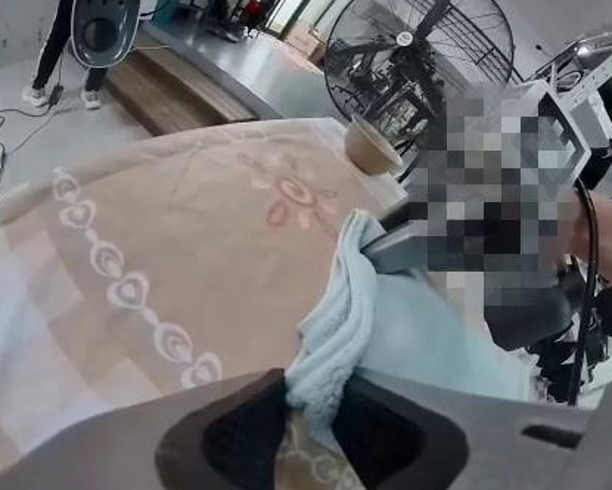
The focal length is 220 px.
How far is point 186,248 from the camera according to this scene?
11.4cm

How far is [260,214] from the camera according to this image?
162 mm

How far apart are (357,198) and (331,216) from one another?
81 millimetres

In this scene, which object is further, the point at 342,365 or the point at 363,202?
the point at 363,202

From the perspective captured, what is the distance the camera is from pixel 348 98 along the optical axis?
3384 millimetres

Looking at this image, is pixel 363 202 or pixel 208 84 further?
pixel 208 84

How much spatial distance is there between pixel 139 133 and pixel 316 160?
4.536 feet

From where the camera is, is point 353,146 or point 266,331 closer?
point 266,331

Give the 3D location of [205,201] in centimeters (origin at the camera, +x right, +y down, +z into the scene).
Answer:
(-6.6, -2.9, 13.9)

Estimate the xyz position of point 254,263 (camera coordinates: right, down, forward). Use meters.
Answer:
(-0.032, 0.011, 0.136)

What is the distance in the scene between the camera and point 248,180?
175mm

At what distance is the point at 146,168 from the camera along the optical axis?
123 mm

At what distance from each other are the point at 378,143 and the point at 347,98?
3811 millimetres

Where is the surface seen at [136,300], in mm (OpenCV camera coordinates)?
(-77, 24, 85)

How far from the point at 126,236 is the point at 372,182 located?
0.341 meters

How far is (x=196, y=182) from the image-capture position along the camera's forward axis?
0.142 metres

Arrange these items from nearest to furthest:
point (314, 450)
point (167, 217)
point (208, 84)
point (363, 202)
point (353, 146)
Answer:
1. point (314, 450)
2. point (167, 217)
3. point (363, 202)
4. point (353, 146)
5. point (208, 84)

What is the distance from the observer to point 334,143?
13.65 inches

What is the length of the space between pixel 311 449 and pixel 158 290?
113mm

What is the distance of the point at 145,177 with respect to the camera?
11.9 cm

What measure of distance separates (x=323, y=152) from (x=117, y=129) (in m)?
1.415

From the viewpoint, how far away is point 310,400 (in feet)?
0.281

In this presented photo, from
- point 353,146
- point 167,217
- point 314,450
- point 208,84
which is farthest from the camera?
point 208,84
